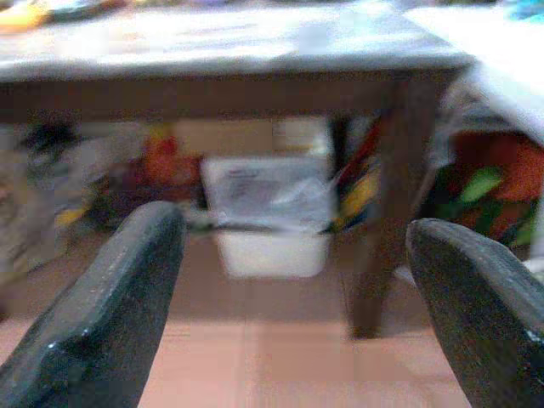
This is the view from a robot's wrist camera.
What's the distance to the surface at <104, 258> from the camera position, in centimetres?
The depth is 6.9 centimetres.
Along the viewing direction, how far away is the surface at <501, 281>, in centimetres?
The surface at <501, 281> sits about 6.7 centimetres away.
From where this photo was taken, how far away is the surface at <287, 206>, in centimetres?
89.2 centimetres.
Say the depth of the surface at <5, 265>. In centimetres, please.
About 103.7 centimetres from the camera.
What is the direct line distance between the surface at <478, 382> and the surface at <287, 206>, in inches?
That's roughly 32.3 inches.
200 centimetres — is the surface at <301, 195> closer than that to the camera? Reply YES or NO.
YES.
